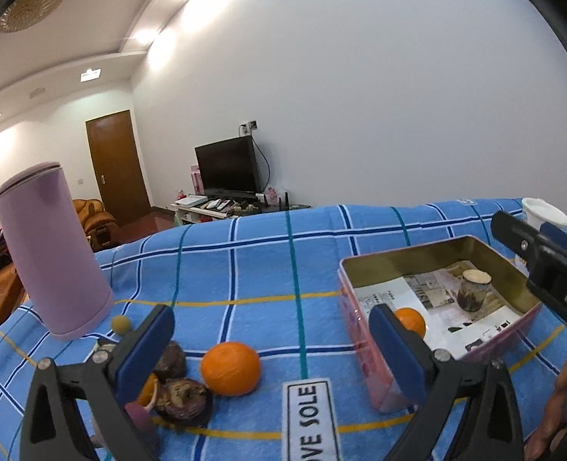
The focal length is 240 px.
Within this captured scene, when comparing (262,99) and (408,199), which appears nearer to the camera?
(408,199)

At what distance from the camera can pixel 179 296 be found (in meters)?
0.271

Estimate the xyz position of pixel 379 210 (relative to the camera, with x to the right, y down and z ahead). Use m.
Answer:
(0.136, -0.028, 0.312)

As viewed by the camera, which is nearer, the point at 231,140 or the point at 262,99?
the point at 262,99

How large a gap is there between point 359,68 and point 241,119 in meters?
1.045

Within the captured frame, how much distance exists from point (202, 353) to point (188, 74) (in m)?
2.685

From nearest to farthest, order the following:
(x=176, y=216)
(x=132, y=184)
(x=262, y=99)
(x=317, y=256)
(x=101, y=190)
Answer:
(x=317, y=256), (x=262, y=99), (x=176, y=216), (x=101, y=190), (x=132, y=184)

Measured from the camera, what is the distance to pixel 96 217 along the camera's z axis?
8.338 feet

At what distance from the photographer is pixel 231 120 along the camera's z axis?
1.810 m

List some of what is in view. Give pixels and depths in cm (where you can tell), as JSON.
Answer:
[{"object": "loose orange", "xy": [231, 368], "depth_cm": 14.2}, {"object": "tall pink cylinder", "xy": [54, 253]}, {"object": "white label", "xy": [312, 425], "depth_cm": 11.7}, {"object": "pink metal tin", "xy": [366, 357], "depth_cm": 14.8}, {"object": "small olive-coloured ball", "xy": [121, 324], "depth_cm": 20.8}]

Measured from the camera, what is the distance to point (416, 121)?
96.7cm

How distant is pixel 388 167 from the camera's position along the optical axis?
1176 mm

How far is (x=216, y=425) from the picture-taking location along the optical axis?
0.120m

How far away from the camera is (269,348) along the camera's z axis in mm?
191

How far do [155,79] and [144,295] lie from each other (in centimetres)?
347.9

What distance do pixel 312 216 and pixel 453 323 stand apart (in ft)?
0.733

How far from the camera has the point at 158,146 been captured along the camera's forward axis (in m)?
2.957

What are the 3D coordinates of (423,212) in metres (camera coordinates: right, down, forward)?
(0.206, -0.028, 0.298)
